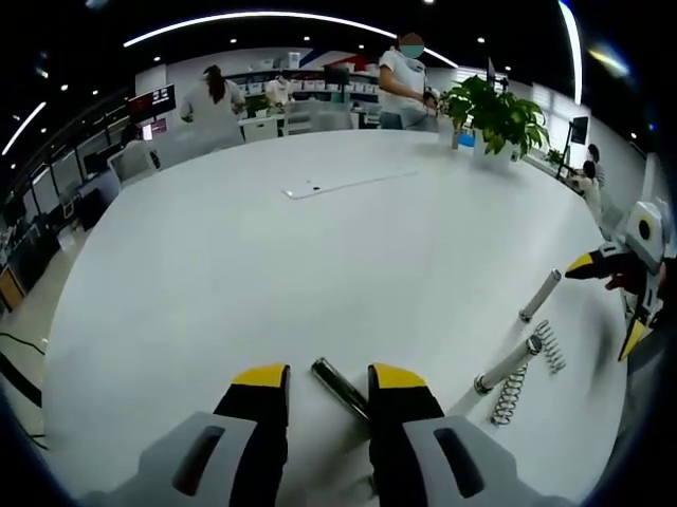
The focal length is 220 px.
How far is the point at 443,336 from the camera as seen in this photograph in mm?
149

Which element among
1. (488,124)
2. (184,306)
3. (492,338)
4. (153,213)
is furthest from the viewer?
(488,124)

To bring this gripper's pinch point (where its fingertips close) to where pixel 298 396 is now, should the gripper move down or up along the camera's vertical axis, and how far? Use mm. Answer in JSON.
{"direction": "down", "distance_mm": 24}

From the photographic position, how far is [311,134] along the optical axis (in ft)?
2.713

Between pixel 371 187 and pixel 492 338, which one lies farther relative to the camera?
pixel 371 187

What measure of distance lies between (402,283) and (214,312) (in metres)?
0.165

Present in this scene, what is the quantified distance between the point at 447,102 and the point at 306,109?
2.071m

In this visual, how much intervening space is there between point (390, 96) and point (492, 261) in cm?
137.4

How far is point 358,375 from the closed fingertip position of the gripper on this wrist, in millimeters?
24

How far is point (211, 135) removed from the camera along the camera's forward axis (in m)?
0.789

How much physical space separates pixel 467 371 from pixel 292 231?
0.222 metres

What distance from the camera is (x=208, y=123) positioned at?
2.534 ft

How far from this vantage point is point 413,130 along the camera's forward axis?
1171 millimetres

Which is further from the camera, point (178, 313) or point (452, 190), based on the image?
point (452, 190)

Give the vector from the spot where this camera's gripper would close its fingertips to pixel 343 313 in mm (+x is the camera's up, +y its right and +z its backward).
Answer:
(20, 4, -53)

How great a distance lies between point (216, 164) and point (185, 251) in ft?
1.426

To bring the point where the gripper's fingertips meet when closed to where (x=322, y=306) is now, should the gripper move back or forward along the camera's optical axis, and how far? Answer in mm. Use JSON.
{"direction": "forward", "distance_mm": 58}

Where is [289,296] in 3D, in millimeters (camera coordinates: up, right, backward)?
(-28, -36, -181)

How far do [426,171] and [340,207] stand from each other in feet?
0.956

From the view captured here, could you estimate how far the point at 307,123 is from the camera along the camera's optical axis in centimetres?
221.0

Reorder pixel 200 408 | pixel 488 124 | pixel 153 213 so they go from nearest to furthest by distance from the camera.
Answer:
pixel 200 408
pixel 153 213
pixel 488 124

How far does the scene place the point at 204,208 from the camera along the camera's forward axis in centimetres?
31.2

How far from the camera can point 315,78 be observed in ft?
12.505

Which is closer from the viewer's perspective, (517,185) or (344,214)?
(344,214)

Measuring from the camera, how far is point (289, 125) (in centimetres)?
227.6

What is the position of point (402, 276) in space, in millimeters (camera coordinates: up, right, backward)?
(-13, 64, -199)

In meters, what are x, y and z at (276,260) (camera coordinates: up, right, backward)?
(0.002, -0.055, -0.216)
